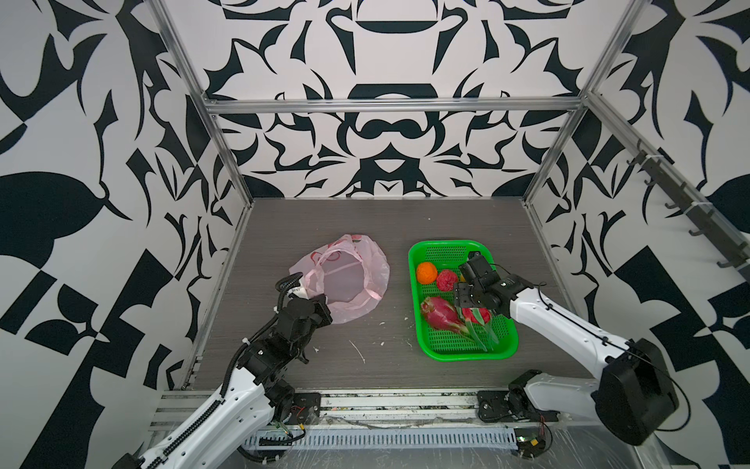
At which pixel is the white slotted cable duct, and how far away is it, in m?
(466, 437), 0.717 m
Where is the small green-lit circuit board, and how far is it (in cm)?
(530, 443), 71.4 cm
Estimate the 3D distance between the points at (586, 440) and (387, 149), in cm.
101.7
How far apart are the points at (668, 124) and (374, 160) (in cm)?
83.0
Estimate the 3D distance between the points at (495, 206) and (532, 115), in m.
0.368
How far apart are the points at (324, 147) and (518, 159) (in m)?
0.757
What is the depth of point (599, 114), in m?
0.864
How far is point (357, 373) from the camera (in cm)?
81.7
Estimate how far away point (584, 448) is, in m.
0.700
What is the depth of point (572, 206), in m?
1.018
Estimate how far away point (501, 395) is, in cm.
76.7
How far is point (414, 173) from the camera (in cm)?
120.1
